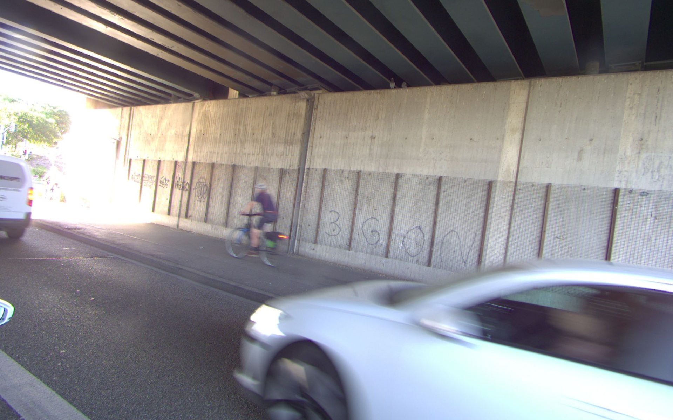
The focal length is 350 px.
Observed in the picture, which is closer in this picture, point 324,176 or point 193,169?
point 324,176

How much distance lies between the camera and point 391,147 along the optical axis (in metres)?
8.53

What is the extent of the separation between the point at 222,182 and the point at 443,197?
7.40 m

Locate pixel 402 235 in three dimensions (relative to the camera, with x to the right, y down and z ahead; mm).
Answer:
(1540, 359, 8279)

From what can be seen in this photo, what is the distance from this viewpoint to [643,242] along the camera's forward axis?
19.8ft

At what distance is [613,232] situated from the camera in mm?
6201

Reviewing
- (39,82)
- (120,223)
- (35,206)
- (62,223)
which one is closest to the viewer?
(35,206)

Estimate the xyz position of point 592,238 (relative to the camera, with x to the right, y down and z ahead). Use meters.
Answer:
(4.68, 0.33, 6.36)

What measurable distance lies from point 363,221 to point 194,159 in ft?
23.5

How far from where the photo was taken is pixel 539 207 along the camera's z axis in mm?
6830

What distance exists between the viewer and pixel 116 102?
16456 millimetres

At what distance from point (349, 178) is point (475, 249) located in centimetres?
355

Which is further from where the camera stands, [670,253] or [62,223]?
[62,223]

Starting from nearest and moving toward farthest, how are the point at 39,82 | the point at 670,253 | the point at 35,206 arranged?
the point at 670,253, the point at 35,206, the point at 39,82

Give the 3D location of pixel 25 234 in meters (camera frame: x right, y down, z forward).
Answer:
(-7.04, 0.33, 7.80)

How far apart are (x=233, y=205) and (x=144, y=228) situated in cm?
332

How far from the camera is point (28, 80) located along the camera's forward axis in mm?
14817

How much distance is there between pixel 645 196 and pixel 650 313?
581 cm

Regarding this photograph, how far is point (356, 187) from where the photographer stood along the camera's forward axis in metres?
9.00

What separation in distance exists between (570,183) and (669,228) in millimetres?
1615

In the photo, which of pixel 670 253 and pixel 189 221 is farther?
pixel 189 221

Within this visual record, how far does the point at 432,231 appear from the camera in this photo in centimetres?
795

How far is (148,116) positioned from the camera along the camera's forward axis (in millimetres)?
14191
